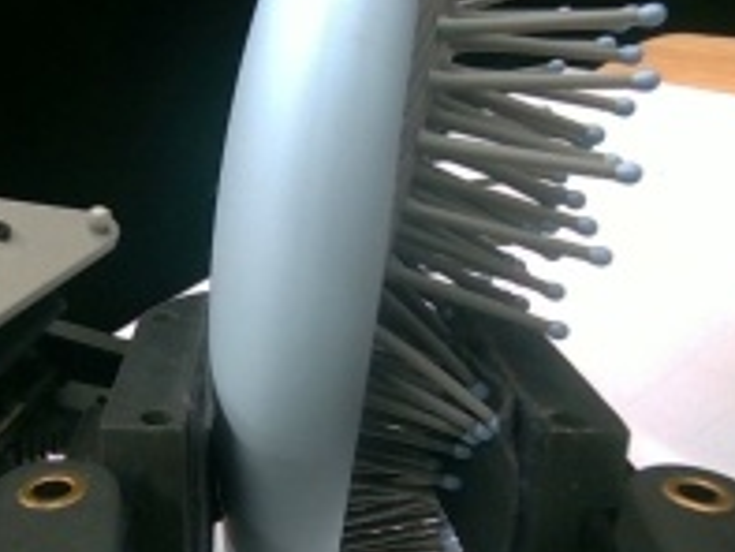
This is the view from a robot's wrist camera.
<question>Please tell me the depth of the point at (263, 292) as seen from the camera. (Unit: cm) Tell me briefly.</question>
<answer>Relative to the camera, the point at (263, 292) sits at a depth of 7.3 cm.</answer>
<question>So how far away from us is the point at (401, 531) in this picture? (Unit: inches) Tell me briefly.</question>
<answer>Along the camera's viewing axis, the point at (401, 531) is 4.1 in out.</answer>
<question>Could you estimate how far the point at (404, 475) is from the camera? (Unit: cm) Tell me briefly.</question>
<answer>The camera is separated from the point at (404, 475) by 10.0 cm.</answer>
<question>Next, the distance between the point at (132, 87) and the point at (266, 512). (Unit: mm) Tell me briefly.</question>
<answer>The point at (266, 512) lies at a distance from the point at (132, 87) of about 1037 mm.</answer>
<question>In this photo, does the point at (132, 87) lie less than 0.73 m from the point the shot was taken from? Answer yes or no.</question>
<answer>no</answer>
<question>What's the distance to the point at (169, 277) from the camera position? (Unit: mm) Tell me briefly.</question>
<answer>The point at (169, 277) appears at a camera distance of 1155 mm.</answer>
